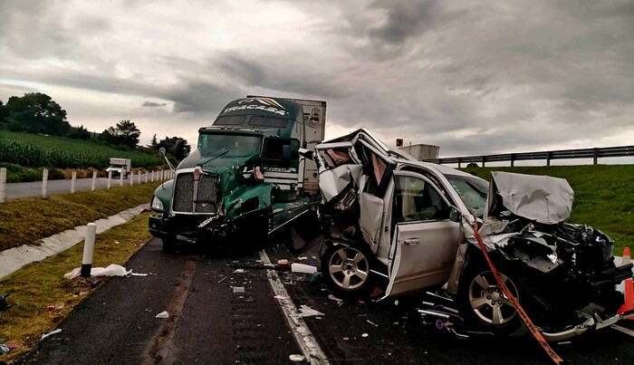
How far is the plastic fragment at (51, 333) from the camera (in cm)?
484.0
